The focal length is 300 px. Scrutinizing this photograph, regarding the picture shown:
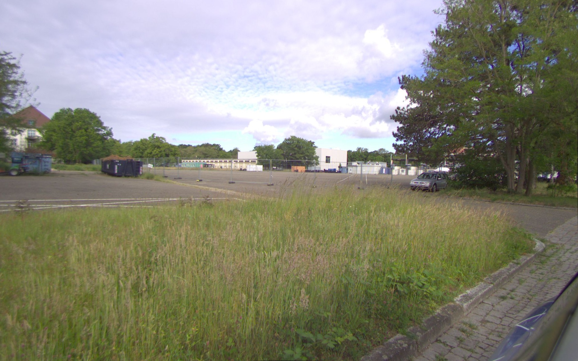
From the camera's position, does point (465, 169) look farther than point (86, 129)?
No

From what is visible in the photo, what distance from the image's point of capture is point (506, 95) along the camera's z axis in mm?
14517

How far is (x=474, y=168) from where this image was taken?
1951 cm

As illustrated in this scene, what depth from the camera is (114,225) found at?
16.4ft

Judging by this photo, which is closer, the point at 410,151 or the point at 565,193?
the point at 565,193

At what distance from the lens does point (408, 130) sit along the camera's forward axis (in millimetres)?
26066

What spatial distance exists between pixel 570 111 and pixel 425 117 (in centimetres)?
1311

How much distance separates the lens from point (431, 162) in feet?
86.9

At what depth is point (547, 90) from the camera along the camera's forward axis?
49.8 feet

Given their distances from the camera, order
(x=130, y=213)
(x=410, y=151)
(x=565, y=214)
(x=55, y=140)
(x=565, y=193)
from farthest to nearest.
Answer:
(x=55, y=140)
(x=410, y=151)
(x=565, y=193)
(x=565, y=214)
(x=130, y=213)

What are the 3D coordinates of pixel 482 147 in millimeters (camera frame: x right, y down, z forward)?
(14138, -2061, 21428)

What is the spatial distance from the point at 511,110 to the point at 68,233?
63.0 feet

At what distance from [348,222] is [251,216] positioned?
2068 mm

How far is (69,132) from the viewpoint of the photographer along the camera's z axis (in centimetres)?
6274

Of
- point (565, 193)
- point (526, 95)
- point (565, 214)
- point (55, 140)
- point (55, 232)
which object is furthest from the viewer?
point (55, 140)

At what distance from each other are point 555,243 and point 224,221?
7.44m

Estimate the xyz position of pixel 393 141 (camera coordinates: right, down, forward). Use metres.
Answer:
(9.88, -3.09, 27.19)

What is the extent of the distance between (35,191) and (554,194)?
88.1 feet

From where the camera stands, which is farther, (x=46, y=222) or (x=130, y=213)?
(x=130, y=213)

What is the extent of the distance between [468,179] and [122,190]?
2026 centimetres

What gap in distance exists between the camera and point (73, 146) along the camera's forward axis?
62418 mm

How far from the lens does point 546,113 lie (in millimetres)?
14378

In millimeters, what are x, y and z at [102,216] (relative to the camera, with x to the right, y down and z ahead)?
(-3432, 717, 5609)
